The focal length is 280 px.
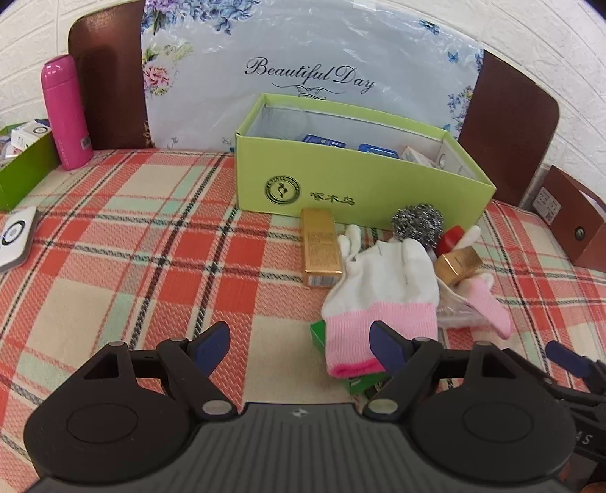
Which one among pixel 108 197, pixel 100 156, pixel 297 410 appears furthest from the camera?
pixel 100 156

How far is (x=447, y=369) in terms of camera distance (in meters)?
0.084

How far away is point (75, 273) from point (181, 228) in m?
0.121

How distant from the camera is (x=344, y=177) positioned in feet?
0.836

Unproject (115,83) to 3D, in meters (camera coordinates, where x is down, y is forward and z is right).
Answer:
(-0.264, 0.302, -0.282)

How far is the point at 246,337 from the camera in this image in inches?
7.92

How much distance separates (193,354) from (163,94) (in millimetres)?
385

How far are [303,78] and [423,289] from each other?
301 mm

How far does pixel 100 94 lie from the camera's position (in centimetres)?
31.1

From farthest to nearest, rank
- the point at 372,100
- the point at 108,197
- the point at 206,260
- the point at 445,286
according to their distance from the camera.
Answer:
the point at 372,100, the point at 108,197, the point at 206,260, the point at 445,286

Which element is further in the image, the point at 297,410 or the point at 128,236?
the point at 128,236

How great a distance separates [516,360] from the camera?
0.236 feet

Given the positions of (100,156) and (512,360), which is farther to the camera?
(100,156)

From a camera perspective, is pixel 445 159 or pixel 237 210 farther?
pixel 445 159

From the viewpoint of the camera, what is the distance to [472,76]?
28.6 cm

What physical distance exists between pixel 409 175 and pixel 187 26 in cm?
33.7

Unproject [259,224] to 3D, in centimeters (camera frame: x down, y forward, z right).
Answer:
(-3.3, 28.1, -4.0)

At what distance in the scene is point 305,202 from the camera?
0.919 feet

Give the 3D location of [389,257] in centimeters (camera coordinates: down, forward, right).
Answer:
(0.1, 21.7, 7.2)

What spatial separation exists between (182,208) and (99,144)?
0.284 m

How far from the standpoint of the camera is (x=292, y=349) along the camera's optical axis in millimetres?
200

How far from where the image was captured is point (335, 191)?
268 mm

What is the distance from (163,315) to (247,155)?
0.156m
